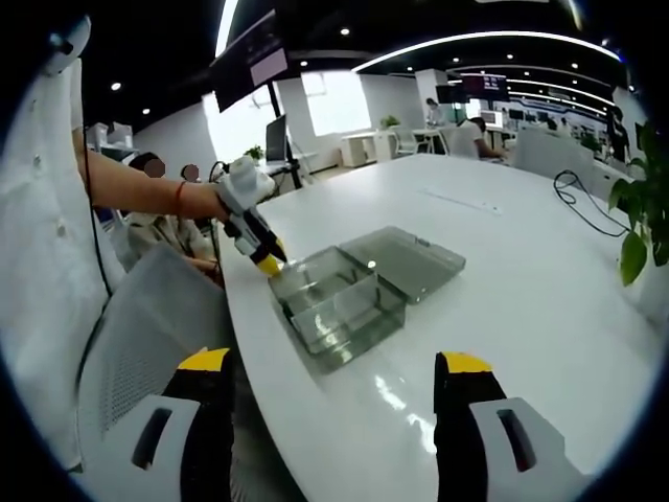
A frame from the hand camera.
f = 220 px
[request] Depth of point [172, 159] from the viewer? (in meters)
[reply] 3.596 m from the camera.
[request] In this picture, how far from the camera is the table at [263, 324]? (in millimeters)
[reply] Roughly 289 mm.
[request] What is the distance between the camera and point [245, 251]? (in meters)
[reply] Around 0.319 m.
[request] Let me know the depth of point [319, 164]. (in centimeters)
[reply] It's roughly 500.1 cm from the lens.
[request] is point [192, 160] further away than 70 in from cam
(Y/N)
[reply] Y
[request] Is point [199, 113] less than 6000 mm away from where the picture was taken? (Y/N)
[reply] Y
